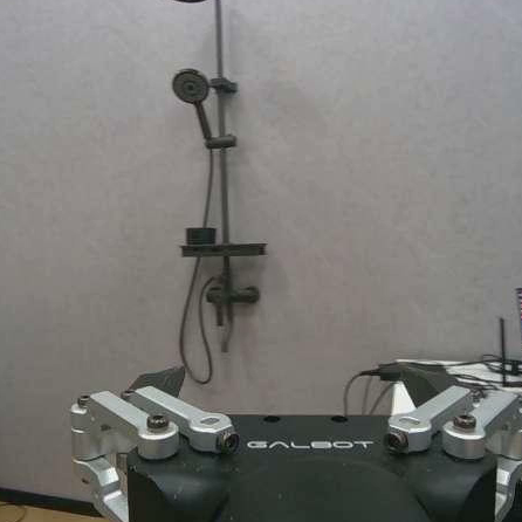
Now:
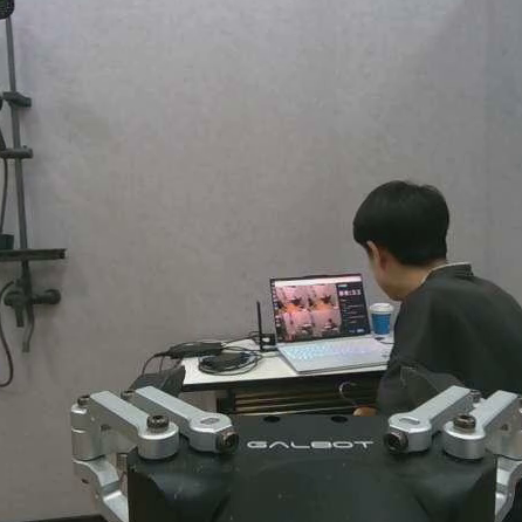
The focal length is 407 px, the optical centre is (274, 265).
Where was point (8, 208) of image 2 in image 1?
[213, 201]
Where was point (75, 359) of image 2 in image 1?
[272, 363]
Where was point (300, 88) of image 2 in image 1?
out of view
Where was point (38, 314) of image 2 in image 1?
[237, 312]
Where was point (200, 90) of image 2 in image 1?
[425, 51]
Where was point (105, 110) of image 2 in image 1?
[313, 88]
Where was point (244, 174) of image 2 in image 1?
[479, 153]
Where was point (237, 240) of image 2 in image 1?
[466, 236]
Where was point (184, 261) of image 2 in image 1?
[398, 261]
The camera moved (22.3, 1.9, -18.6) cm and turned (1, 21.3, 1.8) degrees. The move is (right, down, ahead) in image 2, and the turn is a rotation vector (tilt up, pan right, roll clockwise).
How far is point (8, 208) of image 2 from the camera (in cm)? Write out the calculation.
Same point in image 1: (213, 201)
Lens distortion: too large to triangulate
Depth ≈ 133.9 cm
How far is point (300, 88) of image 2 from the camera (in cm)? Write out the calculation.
Same point in image 1: out of view, so can't triangulate
Depth ≈ 144.1 cm
